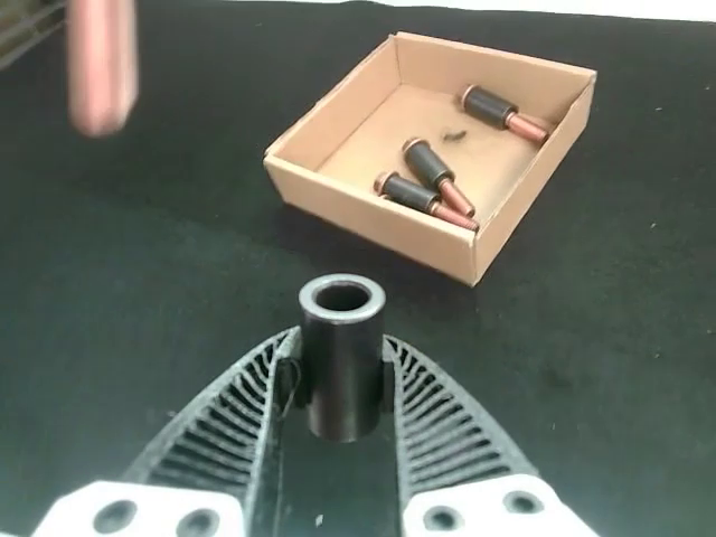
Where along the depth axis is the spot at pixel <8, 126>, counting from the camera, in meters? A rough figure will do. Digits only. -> 0.49
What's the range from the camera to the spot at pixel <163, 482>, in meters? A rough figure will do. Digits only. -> 0.08
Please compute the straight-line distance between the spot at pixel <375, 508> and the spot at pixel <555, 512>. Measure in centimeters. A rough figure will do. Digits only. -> 17
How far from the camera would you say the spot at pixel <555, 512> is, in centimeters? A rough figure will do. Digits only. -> 8
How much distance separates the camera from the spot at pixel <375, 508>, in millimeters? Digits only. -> 225
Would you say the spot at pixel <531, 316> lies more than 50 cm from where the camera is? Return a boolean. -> False
